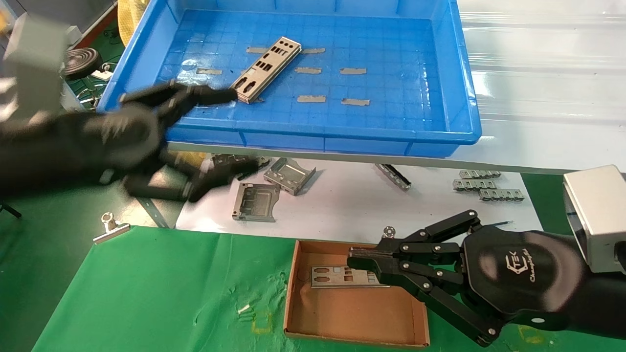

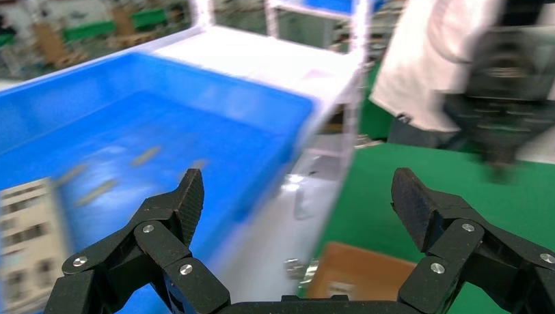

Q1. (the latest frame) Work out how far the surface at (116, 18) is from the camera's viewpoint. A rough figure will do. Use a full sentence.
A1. The surface at (116, 18) has a depth from the camera of 132 in.

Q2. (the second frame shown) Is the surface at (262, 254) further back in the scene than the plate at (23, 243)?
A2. Yep

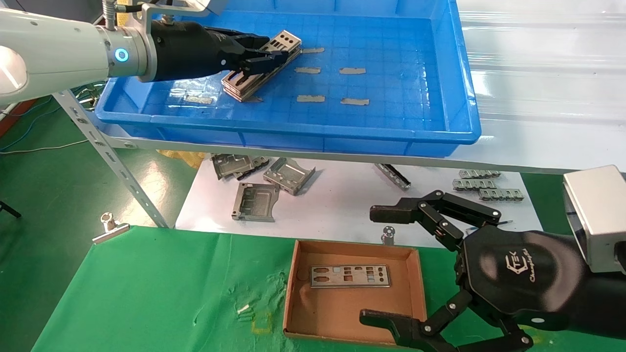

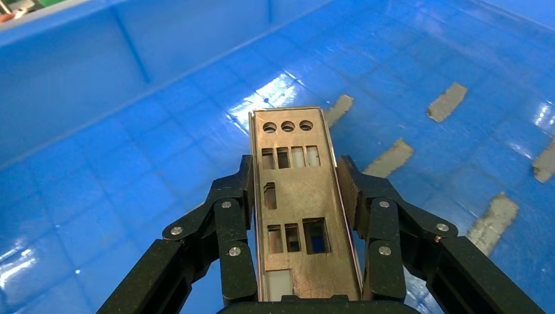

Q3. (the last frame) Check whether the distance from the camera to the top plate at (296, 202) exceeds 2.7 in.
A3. Yep

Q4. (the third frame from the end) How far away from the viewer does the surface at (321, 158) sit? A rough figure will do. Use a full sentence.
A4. The camera's distance to the surface at (321, 158) comes out to 85 in.

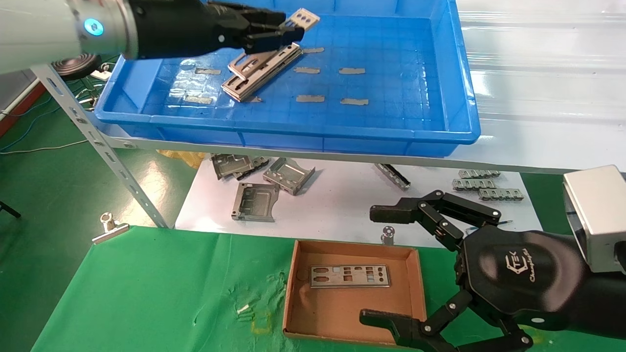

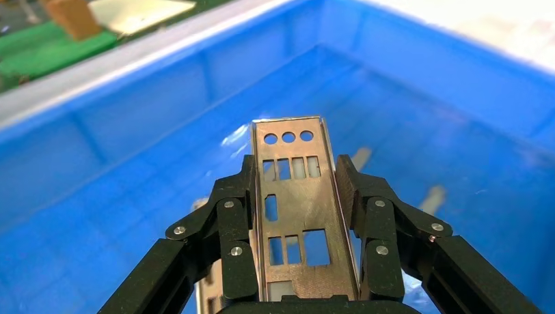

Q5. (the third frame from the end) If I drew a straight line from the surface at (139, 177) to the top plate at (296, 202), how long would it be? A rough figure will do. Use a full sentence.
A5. From the surface at (139, 177) to the top plate at (296, 202) it is 4 in.

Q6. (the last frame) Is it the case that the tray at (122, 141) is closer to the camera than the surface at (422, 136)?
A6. Yep

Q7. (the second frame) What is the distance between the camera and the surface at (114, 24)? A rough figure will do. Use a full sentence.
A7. The distance from the camera to the surface at (114, 24) is 132 in.

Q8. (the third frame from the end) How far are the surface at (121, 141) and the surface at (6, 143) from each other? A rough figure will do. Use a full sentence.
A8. The surface at (6, 143) lies at a distance from the surface at (121, 141) of about 3 in.

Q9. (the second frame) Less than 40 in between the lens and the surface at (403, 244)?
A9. Yep

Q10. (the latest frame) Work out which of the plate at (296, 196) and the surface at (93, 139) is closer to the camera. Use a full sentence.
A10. Depth-wise, of the plate at (296, 196) and the surface at (93, 139), the nearer is the plate at (296, 196).

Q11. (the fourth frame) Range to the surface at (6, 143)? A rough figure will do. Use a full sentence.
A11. The z-distance from the camera to the surface at (6, 143) is 7 in.

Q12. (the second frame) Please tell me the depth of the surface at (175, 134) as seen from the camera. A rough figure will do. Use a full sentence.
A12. Seen from the camera, the surface at (175, 134) lies at a depth of 18 in.

